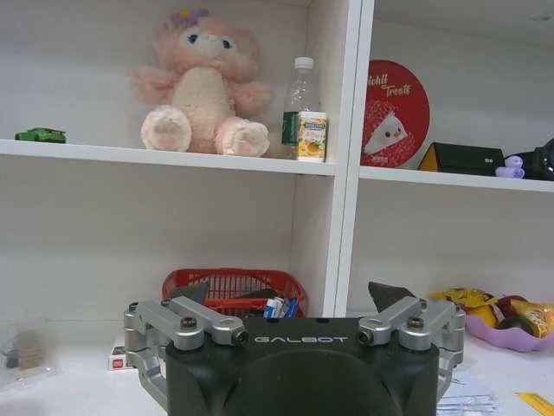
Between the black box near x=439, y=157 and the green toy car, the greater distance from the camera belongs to the black box.
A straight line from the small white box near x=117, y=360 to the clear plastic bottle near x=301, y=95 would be 522 mm long.
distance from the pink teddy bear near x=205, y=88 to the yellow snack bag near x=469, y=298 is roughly 698 mm
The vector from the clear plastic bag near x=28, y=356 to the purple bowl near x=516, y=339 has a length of 870 mm.
